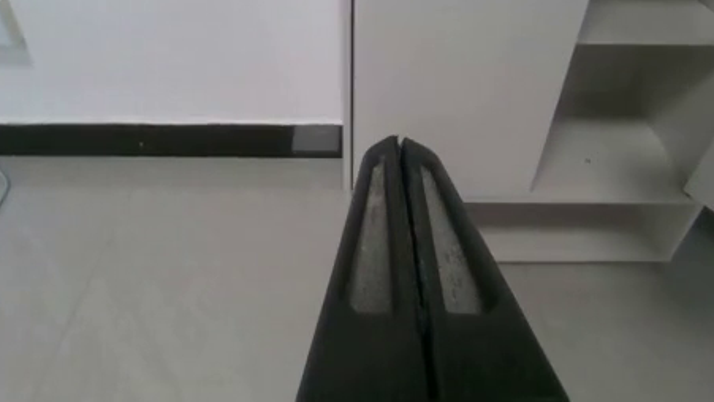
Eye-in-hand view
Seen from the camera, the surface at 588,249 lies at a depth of 0.869 m.
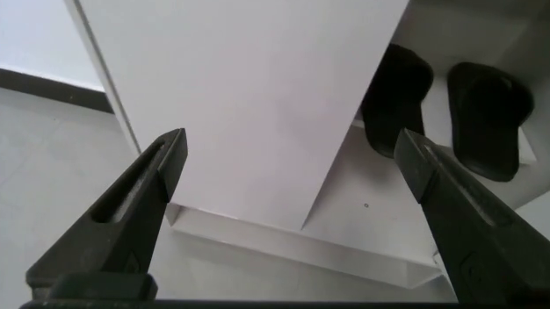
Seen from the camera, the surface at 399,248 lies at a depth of 0.520 m.
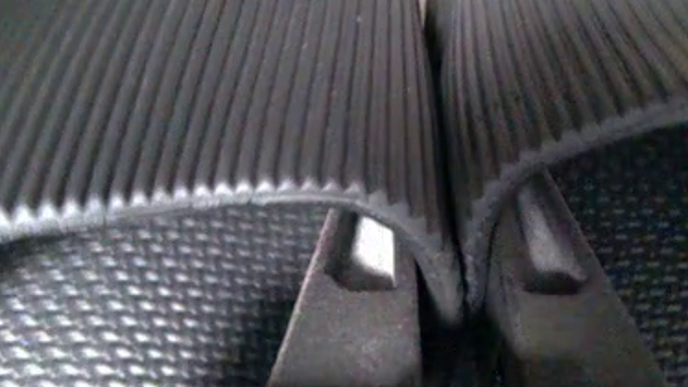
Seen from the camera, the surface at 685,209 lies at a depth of 0.127 m.
